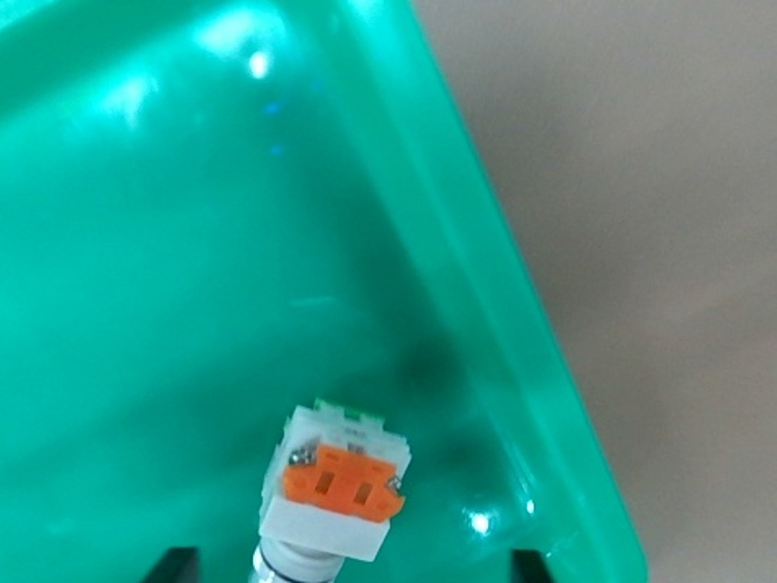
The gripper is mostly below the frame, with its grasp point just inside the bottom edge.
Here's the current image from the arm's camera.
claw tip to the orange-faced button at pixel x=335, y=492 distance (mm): 23
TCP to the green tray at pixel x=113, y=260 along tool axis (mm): 18
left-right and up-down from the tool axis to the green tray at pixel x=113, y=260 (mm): 68 left, then 81 up
